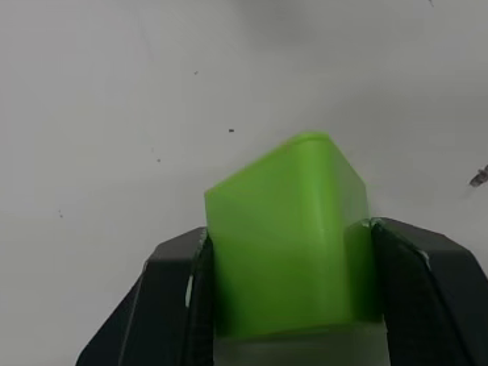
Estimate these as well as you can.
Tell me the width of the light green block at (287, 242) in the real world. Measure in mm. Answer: about 28 mm
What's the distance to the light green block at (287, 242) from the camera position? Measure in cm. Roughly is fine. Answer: about 8 cm
